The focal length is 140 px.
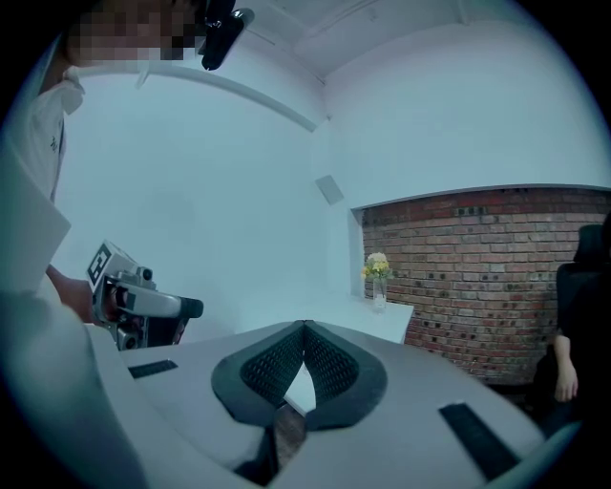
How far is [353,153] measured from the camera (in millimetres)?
971

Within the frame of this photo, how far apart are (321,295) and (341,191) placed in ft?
2.492

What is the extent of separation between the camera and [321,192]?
3.449 ft

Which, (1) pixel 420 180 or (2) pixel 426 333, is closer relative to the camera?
(1) pixel 420 180

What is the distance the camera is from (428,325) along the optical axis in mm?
750

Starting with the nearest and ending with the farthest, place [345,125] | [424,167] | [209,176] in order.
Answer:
[209,176] → [424,167] → [345,125]

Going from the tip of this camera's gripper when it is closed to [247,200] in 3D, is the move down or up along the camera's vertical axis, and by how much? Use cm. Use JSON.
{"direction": "up", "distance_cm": 28.1}

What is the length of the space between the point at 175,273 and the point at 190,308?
47.9 cm

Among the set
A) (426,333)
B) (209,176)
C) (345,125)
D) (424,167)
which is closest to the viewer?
(209,176)

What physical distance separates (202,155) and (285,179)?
476 millimetres

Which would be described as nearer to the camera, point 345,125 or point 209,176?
point 209,176

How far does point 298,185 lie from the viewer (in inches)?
35.51

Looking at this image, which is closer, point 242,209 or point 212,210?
point 212,210

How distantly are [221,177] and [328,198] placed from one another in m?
0.754

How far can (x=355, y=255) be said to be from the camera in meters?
1.067

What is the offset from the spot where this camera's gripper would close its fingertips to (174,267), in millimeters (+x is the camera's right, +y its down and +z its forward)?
(-513, 35, 343)

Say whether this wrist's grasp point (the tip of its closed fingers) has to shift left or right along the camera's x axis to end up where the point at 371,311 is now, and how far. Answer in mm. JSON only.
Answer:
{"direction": "right", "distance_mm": 372}

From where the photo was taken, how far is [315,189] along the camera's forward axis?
1.009 m

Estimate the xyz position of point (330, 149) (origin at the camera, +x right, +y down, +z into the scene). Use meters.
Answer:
(0.179, -0.693, 0.918)

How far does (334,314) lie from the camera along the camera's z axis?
73.4cm

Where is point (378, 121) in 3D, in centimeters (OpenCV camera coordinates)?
(53.2, -90.9, 79.6)

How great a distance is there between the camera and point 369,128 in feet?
2.793

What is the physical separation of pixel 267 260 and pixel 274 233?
0.150 meters

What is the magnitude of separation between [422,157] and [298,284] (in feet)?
3.610

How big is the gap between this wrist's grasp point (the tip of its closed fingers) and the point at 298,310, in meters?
0.774

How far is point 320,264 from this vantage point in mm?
1008

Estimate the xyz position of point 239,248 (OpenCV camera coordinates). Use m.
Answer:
(-0.315, 0.015, 0.644)
